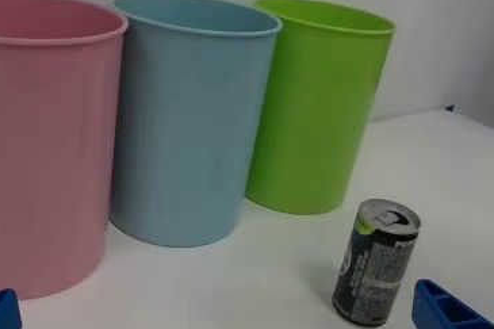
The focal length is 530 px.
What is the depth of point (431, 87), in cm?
99.9
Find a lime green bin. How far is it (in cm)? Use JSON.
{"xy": [316, 103], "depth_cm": 56.5}
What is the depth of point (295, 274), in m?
0.517
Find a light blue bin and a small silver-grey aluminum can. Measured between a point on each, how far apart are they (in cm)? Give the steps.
Light blue bin: at (187, 117), depth ≈ 46.6 cm
Small silver-grey aluminum can: at (375, 263), depth ≈ 42.9 cm
Gap across the image ≈ 19.6 cm
Depth gap = 46.6 - 42.9 = 3.7 cm
Total distance = sqrt(gap across the image^2 + depth gap^2) = sqrt(19.6^2 + 3.7^2) = 19.9 cm
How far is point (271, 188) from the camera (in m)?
0.615
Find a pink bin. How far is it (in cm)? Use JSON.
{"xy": [14, 140], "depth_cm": 37.4}
